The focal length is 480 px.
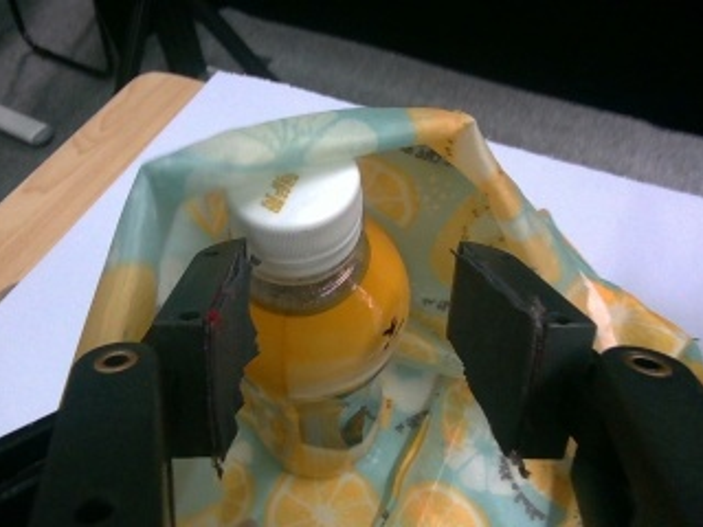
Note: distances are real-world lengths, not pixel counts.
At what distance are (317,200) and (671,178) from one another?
4.330 feet

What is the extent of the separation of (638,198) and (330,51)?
4.138ft

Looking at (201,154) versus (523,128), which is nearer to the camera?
(201,154)

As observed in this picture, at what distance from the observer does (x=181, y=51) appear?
125.8cm

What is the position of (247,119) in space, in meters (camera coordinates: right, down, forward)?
(-0.081, -0.111, 0.362)

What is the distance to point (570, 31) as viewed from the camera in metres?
1.096

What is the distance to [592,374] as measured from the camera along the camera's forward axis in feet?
0.237

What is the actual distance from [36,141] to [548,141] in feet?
4.372

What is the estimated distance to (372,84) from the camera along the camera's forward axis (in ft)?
4.374

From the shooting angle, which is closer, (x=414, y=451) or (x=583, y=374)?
(x=583, y=374)

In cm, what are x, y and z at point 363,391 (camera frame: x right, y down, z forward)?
(0.3, 3.9, 14.4)

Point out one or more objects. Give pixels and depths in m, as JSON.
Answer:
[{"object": "orange juice bottle", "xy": [319, 293], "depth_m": 0.101}, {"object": "white cap", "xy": [297, 220], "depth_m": 0.096}]

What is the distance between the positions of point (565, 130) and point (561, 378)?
1328 mm

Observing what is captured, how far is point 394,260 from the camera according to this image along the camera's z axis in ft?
0.407

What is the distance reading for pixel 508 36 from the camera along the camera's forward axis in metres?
1.166

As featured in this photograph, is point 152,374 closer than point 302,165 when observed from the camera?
Yes

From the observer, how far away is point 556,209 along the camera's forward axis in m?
0.312

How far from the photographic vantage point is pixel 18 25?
143.0cm
